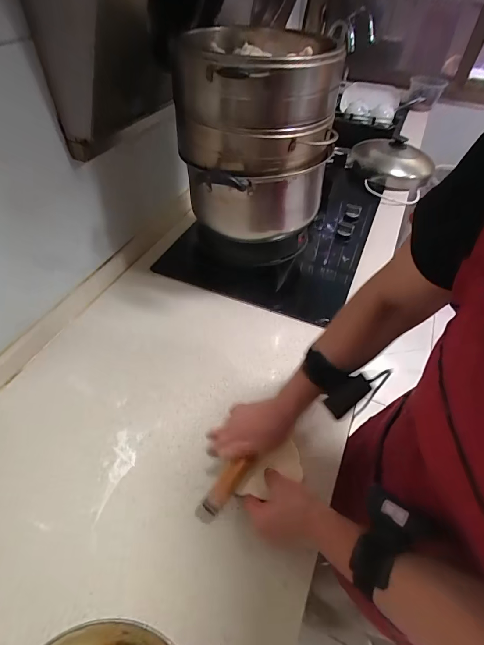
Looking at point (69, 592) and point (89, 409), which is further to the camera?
point (89, 409)

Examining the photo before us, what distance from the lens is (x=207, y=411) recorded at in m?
0.582

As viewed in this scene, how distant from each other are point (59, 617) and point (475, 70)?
2.153m

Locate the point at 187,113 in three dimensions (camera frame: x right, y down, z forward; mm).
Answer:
(-87, -336, 555)

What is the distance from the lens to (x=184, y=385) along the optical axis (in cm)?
61.5

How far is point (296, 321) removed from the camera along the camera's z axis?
2.360 feet

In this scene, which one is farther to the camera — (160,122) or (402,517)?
(160,122)

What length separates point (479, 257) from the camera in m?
0.266

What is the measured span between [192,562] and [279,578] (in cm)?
11.2

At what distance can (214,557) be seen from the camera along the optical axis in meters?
0.452

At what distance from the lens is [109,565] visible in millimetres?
437

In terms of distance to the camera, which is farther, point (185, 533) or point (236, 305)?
point (236, 305)

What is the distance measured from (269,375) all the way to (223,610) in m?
0.336

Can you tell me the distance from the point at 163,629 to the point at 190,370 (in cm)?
35.5

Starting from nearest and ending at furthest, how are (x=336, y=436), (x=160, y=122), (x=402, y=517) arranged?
(x=402, y=517) < (x=336, y=436) < (x=160, y=122)

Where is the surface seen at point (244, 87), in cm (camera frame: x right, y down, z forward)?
(0.4, -31.7, 46.6)

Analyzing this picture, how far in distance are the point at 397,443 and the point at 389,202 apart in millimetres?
813

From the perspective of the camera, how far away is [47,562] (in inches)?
17.38

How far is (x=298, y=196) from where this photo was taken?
0.646m

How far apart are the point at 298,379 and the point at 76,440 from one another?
0.364 m

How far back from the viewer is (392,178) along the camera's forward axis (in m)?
1.086

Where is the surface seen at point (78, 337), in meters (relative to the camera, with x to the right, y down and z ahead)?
(-0.322, 0.030, 0.681)

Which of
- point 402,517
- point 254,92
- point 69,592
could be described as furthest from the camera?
point 254,92
